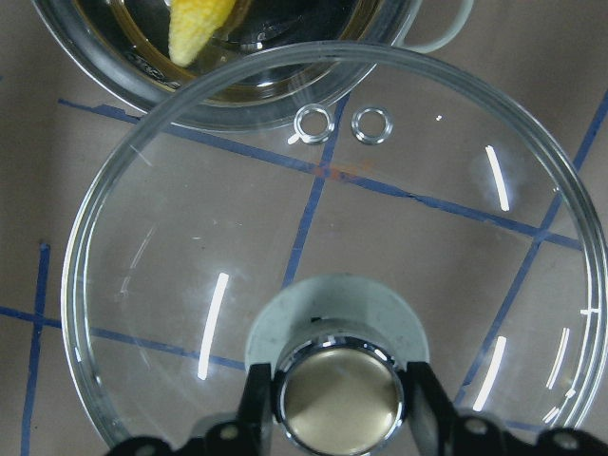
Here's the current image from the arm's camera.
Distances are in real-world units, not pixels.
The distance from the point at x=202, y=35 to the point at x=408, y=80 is 0.18 metres.
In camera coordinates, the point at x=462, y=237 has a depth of 0.45 metres.
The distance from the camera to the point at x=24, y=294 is 0.46 metres.
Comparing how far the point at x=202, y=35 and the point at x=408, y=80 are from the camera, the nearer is the point at x=202, y=35.
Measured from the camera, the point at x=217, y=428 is 0.11 metres away.
